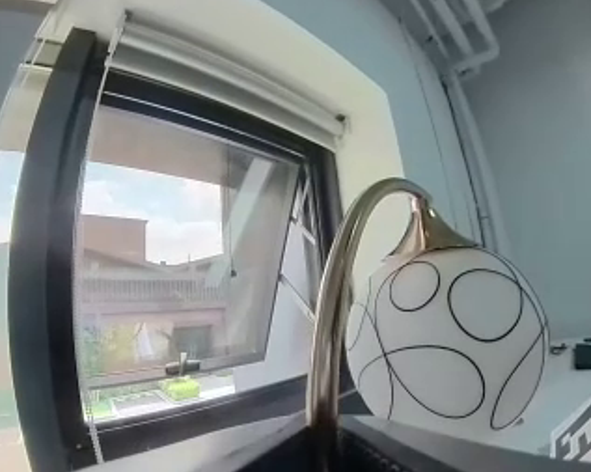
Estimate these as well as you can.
Q: Let me know the depth of pixel <150, 245>. (in centimeters) Leave out the unit.
A: 63.4
Q: Let me know the depth of pixel <288, 344>. (in centimeters) Leave out the unit.
A: 93.7
Q: Let me know the depth of pixel <103, 181>. (in centimeters) Leave out the unit.
A: 58.2
Q: Let me know the depth of pixel <403, 79>. (in centimeters) Leave out the unit.
A: 105.2
Q: Let me know the depth of pixel <347, 133>. (in centimeters) Leave out the unit.
A: 92.4
Q: Let me know the depth of pixel <163, 237>. (in centimeters) Leave out the unit.
A: 66.2
Q: Does the gap between the lens and pixel <577, 209> exceed 300cm?
A: no
